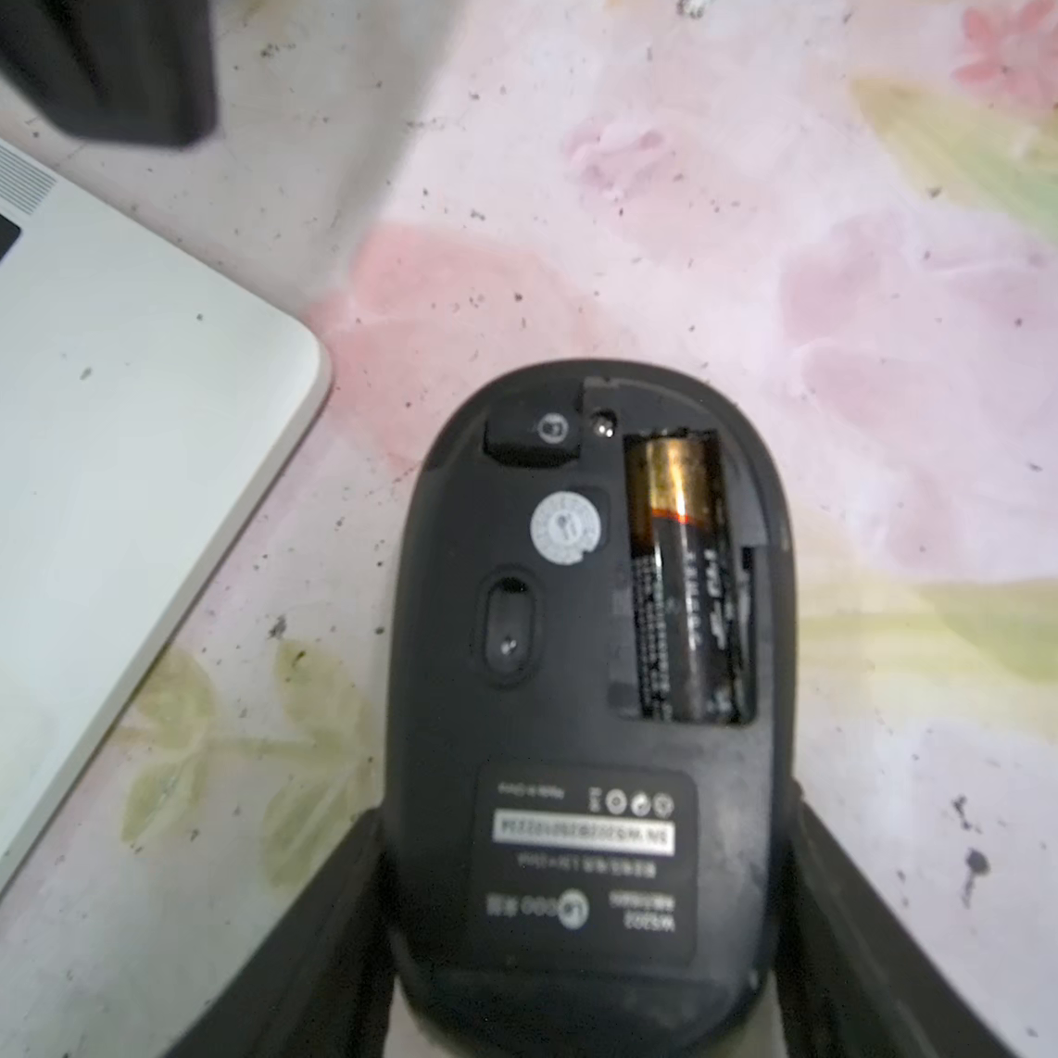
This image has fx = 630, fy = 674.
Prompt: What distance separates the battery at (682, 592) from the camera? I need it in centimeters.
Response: About 9.1 cm from the camera.

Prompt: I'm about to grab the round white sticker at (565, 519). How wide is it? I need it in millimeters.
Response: Close to 11 mm.

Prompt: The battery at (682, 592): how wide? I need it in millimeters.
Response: roughly 14 mm

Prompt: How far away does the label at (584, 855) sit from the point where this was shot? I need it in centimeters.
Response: That's 7.8 cm.

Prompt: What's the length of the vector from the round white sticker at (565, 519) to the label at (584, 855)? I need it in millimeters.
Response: Best guess: 42 mm.

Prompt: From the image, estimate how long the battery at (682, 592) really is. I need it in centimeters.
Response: 4.0 cm, roughly.

